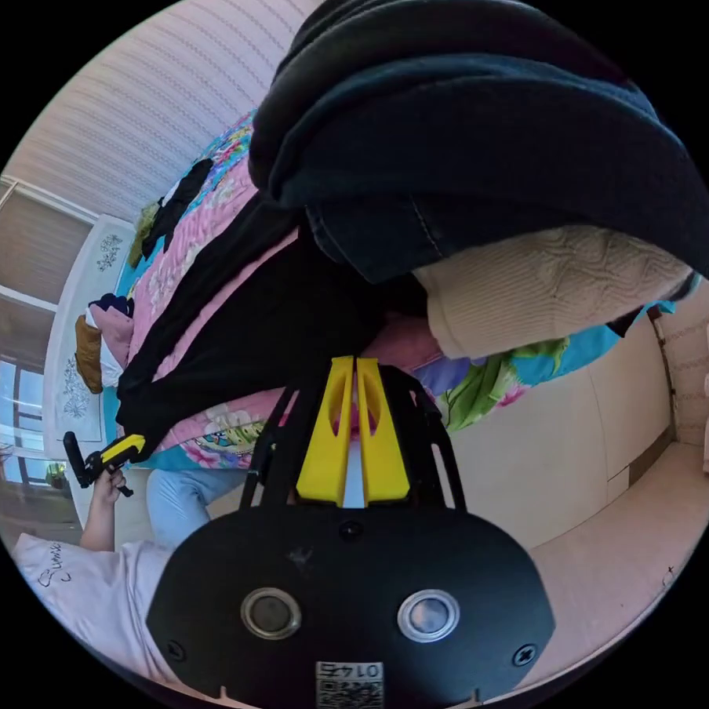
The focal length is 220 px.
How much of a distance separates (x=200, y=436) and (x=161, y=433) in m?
0.170

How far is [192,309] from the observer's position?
0.394 metres

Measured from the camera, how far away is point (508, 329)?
12.2 cm

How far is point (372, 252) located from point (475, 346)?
0.097m

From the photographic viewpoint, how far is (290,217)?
12.39 inches

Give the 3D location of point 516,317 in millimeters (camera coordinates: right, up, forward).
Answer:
(100, 23, 113)

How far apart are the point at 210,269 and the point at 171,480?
2.123 ft

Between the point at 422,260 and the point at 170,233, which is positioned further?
the point at 170,233

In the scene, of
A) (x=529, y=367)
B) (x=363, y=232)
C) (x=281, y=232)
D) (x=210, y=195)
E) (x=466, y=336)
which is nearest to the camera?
(x=363, y=232)

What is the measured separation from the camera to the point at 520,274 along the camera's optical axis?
99 millimetres

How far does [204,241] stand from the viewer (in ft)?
1.559

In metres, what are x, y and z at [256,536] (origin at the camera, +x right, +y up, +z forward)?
(-0.024, -0.045, 0.040)

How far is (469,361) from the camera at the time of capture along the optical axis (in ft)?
0.702

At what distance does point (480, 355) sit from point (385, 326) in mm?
112

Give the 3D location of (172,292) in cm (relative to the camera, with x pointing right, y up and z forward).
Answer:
(-55.9, 19.2, 51.8)

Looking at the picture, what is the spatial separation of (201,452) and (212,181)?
101.9 centimetres

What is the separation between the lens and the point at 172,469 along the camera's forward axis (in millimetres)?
480

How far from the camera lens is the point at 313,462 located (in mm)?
66

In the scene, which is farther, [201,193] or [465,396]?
[201,193]

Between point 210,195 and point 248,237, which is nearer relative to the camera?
point 248,237

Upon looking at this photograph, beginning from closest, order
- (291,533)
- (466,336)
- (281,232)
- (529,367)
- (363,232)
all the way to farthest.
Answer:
(291,533), (363,232), (466,336), (529,367), (281,232)

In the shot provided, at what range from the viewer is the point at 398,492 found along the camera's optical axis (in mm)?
56

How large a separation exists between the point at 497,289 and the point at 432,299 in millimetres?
50
